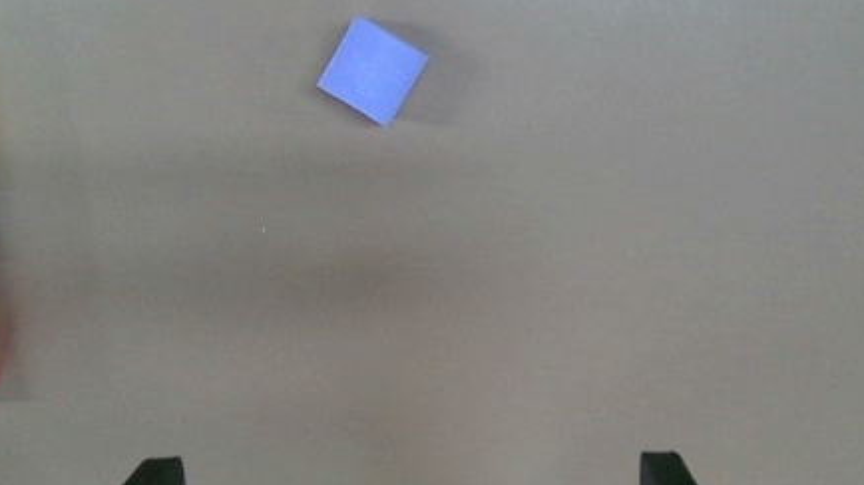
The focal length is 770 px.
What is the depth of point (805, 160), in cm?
63.1
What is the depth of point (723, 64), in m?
0.62
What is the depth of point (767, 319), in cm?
65.9
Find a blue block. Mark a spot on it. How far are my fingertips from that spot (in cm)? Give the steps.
Where the fingertips would meet: at (414, 468), depth ≈ 16.4 cm
Blue block: at (373, 70), depth ≈ 56.5 cm
Forward = object depth − fingertip depth = 56.5 − 16.4 = 40.1 cm
Right of the fingertips ≈ -5.6 cm
Down from the fingertips ≈ -14.6 cm
Straight-line distance = √(forward² + right² + down²) = √(40.1² + (-5.6)² + (-14.6)²) = 43.0 cm
